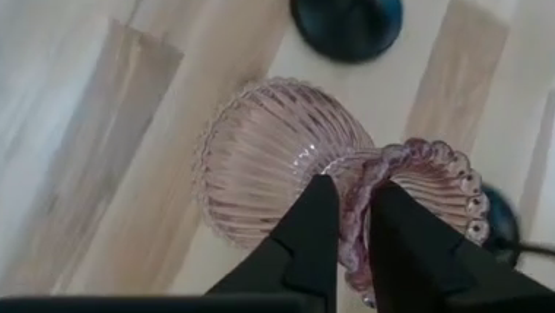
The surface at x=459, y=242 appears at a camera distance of 7 centimeters.
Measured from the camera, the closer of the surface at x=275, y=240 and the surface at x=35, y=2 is the surface at x=275, y=240.
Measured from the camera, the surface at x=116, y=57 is 25 centimeters away.
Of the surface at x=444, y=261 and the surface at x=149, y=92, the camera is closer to the surface at x=444, y=261.
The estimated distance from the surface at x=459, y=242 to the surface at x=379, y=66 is 22 centimeters.
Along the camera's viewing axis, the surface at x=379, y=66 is 28 centimeters out.
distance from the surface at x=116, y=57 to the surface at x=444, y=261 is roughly 22 centimeters
